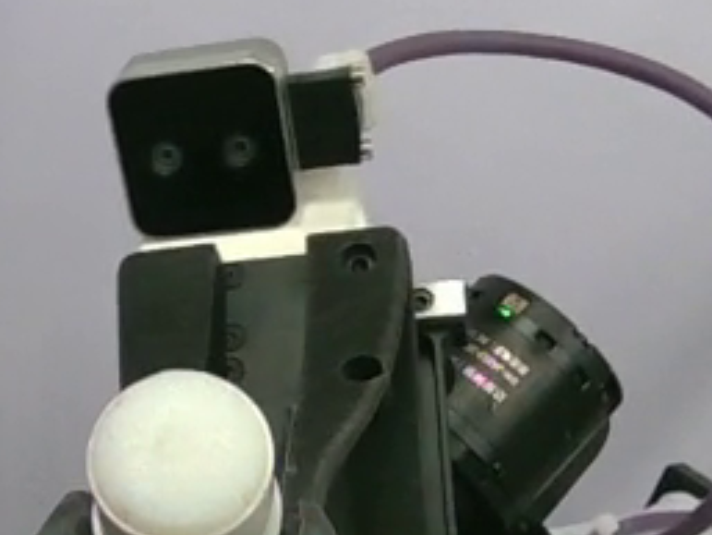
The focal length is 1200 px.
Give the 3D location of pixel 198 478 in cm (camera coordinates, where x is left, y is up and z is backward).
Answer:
(1.5, -1.9, -10.9)

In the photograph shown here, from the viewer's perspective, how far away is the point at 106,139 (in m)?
0.753

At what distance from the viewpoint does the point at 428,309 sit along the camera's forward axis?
27.3 centimetres

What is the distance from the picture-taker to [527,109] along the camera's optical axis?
2.633ft

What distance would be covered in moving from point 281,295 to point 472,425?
3.68 inches

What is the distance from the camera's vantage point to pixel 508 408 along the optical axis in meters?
0.339

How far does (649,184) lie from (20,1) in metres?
0.424

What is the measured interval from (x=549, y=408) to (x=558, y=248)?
496 mm

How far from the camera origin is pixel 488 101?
31.41 inches

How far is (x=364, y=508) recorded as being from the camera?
0.232m

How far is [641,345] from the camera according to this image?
0.855 meters

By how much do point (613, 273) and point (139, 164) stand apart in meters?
0.598

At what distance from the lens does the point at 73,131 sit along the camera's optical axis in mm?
750

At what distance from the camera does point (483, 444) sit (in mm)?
336

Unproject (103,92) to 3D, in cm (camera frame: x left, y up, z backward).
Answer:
(15.8, 10.7, -74.8)

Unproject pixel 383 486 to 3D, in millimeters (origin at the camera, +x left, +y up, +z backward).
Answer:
(-5, -44, -237)
